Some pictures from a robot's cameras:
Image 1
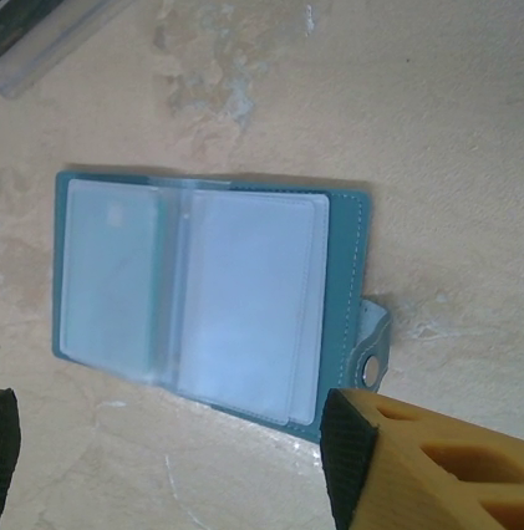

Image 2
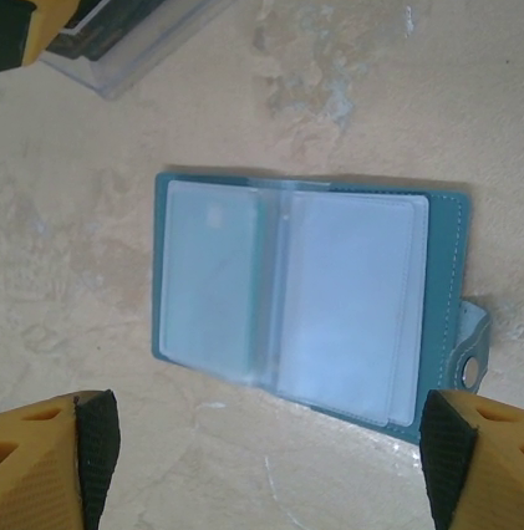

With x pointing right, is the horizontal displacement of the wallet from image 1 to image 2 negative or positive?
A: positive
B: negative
A
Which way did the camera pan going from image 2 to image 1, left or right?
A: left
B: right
B
